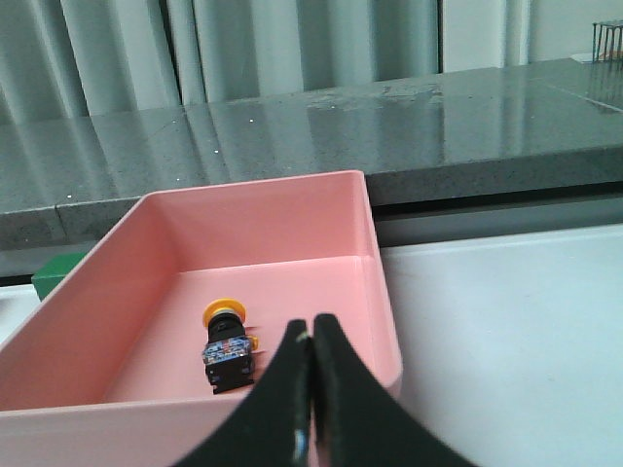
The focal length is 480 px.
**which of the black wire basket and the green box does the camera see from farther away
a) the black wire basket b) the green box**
a

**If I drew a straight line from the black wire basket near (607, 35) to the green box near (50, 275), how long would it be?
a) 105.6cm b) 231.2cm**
a

